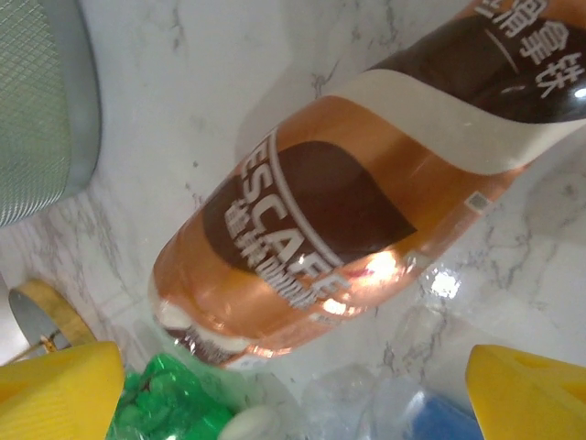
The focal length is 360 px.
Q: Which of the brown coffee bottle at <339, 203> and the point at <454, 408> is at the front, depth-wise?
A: the brown coffee bottle at <339, 203>
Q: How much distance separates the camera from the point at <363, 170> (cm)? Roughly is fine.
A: 8 centimetres
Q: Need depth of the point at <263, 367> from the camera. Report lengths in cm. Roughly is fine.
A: 22 centimetres
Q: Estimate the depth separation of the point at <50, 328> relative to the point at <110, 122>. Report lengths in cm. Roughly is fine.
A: 17 centimetres
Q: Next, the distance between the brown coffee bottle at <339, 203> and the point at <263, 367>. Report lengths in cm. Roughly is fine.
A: 17 centimetres
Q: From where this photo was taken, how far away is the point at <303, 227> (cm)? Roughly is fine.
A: 8 centimetres
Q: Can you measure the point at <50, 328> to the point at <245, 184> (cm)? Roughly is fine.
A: 38 centimetres
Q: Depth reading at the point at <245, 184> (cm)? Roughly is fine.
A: 9 centimetres
